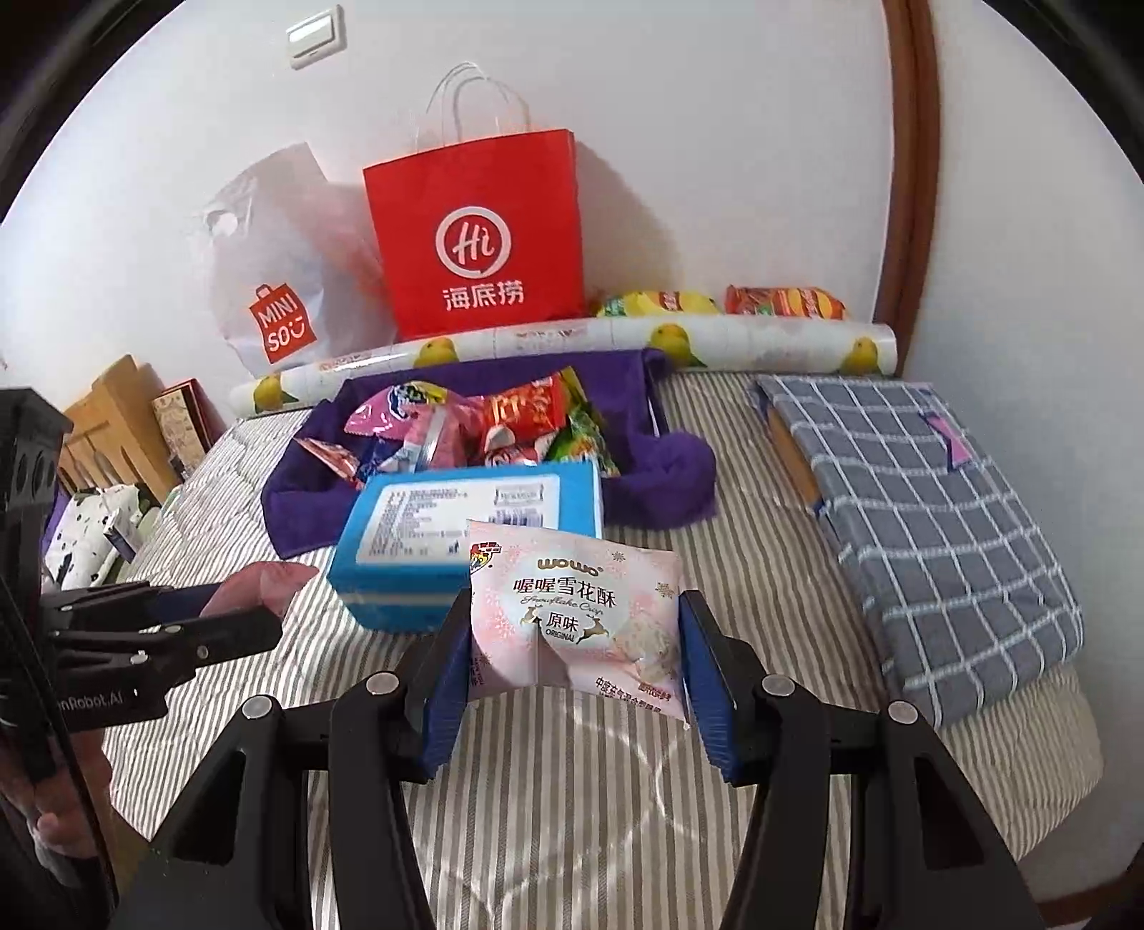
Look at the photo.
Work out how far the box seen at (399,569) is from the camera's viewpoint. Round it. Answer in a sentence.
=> The depth at the box seen at (399,569) is 8 inches.
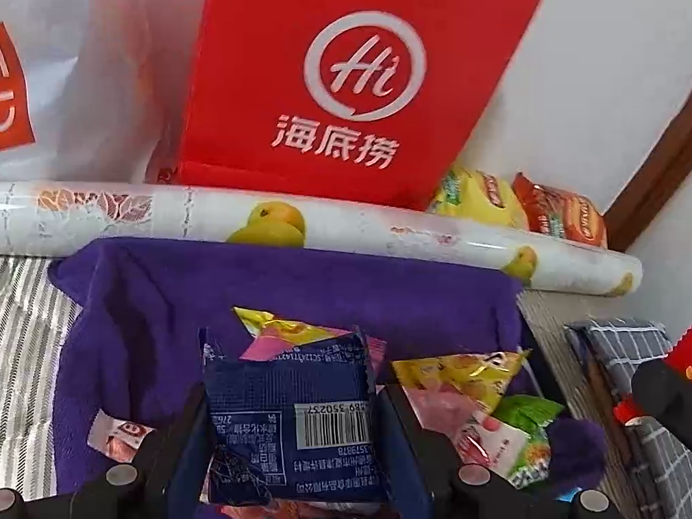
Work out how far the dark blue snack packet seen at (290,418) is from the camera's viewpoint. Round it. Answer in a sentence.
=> The depth at the dark blue snack packet seen at (290,418) is 4 inches.
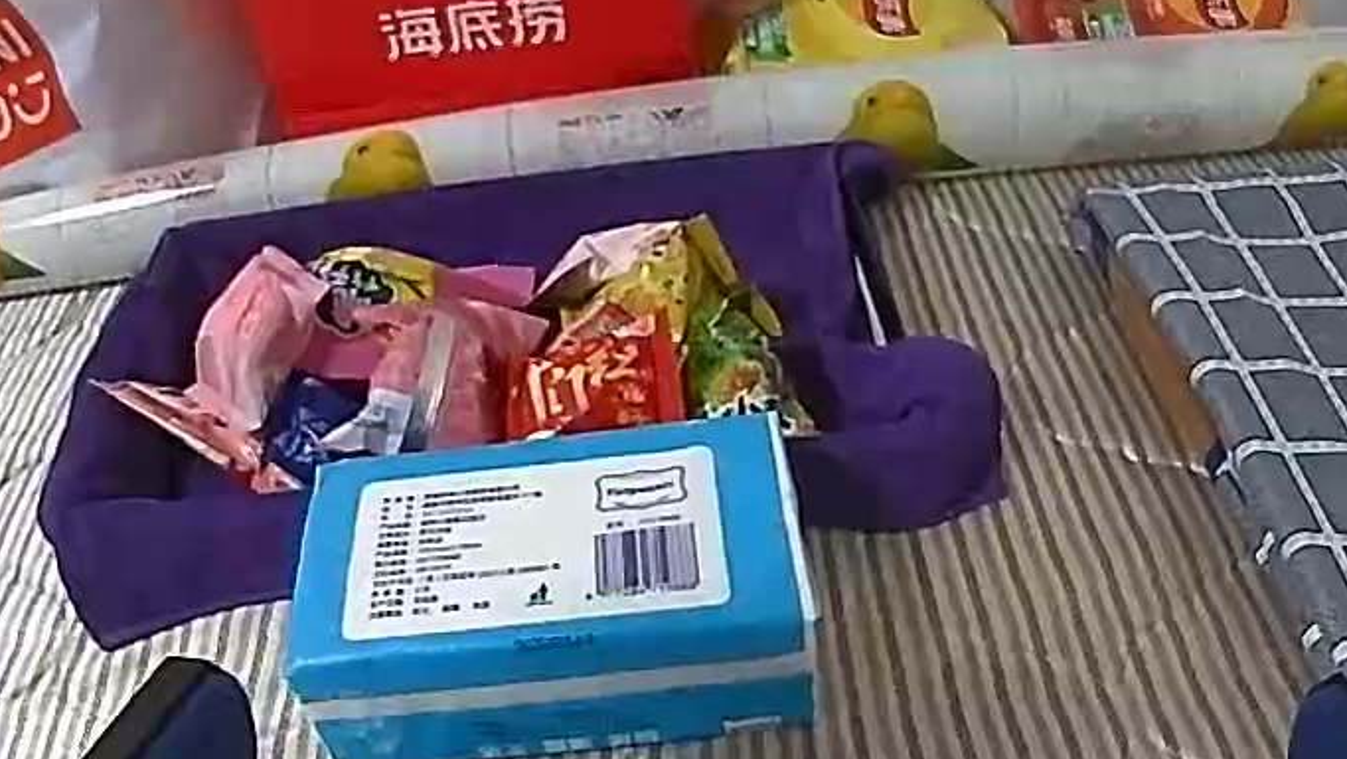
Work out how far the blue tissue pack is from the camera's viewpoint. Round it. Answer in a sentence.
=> The depth at the blue tissue pack is 13 inches.
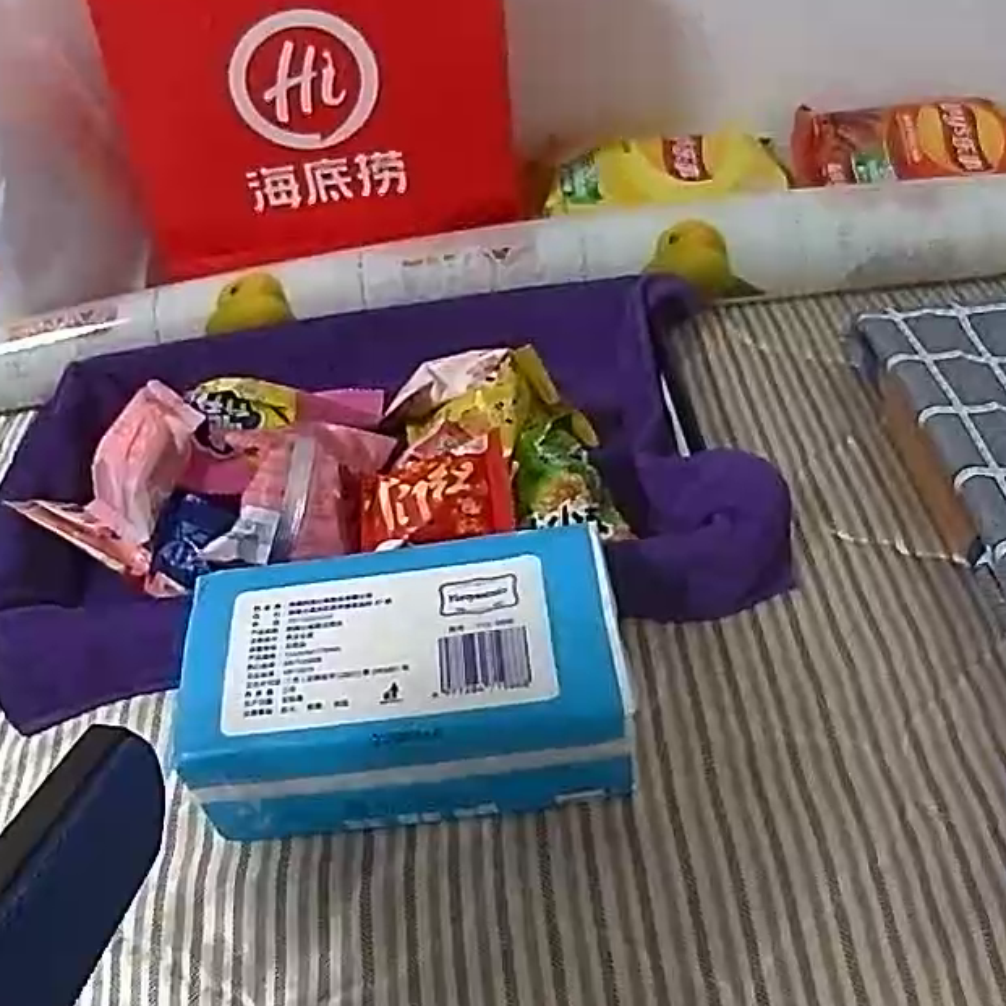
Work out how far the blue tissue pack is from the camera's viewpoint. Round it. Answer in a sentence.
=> The depth at the blue tissue pack is 13 inches.
